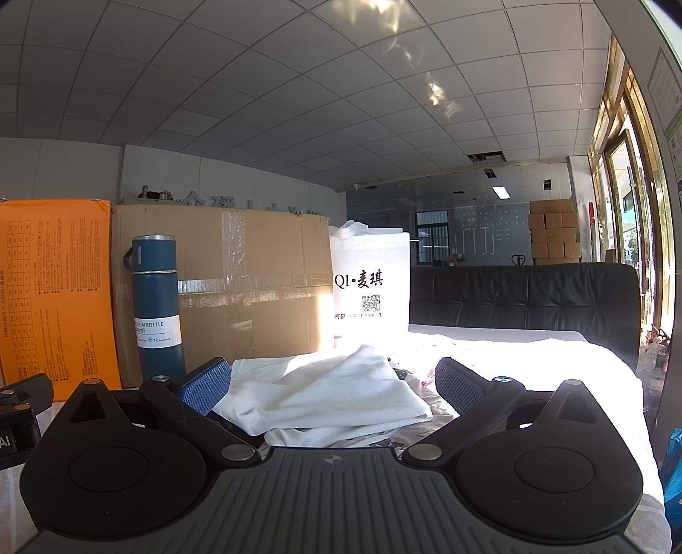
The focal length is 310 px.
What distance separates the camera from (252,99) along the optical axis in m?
2.77

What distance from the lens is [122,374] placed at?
39.0 centimetres

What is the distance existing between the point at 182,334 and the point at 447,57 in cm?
280.0

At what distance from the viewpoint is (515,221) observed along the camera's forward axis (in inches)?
214.82

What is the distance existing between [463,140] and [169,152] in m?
4.02

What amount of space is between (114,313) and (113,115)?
11.196ft

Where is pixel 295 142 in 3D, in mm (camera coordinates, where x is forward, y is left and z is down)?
(3947, 460, -1888)

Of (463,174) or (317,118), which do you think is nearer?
(317,118)

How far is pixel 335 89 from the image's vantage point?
8.747 ft

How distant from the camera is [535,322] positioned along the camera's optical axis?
1.34 m

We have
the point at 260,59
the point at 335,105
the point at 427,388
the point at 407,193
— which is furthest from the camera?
the point at 407,193

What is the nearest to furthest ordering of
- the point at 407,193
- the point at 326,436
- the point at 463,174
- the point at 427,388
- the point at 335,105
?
the point at 326,436, the point at 427,388, the point at 335,105, the point at 463,174, the point at 407,193

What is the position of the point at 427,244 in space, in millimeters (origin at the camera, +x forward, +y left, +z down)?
(6211, -1967, -797)

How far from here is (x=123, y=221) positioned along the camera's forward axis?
1.317 ft

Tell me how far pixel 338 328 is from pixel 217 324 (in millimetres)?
344

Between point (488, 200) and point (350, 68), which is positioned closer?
point (350, 68)

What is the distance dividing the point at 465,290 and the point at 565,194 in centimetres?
462.6

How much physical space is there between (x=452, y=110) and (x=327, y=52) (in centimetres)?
162.2

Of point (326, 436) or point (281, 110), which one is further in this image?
point (281, 110)

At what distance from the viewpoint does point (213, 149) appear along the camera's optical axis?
12.786 feet

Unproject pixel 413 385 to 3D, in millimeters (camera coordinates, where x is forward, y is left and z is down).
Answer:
(403, -111, 135)

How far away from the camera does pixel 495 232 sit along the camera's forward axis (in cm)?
567.8

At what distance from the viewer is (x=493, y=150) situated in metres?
3.93
